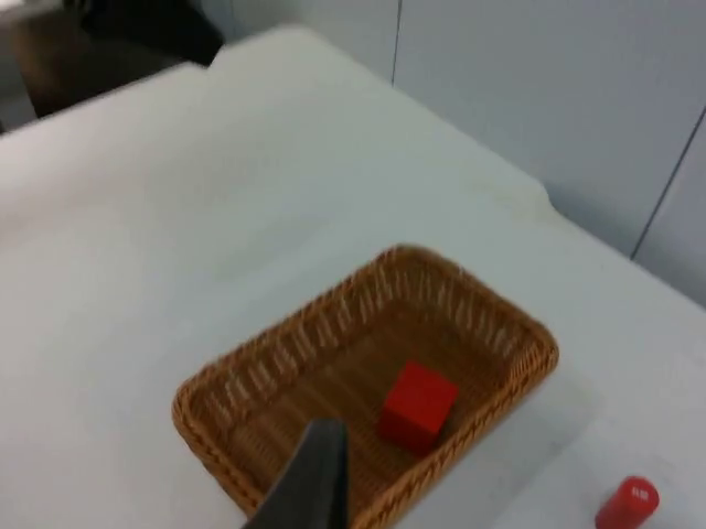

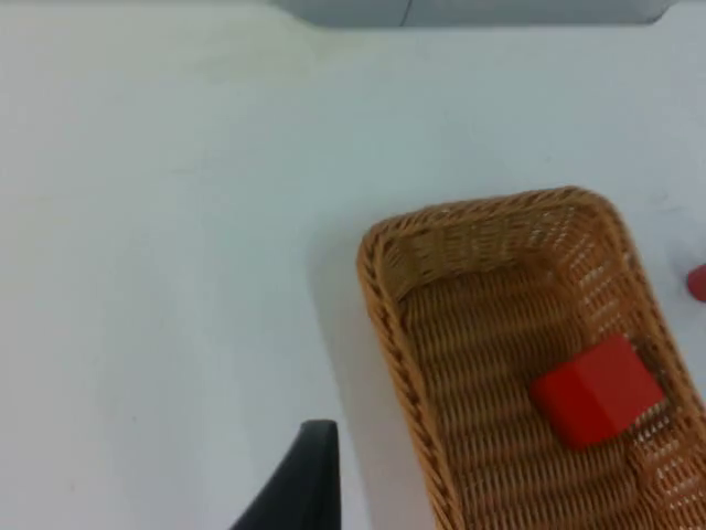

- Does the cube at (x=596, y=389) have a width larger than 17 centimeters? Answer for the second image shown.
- no
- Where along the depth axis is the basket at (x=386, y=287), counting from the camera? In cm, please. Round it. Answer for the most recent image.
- About 45 centimeters.
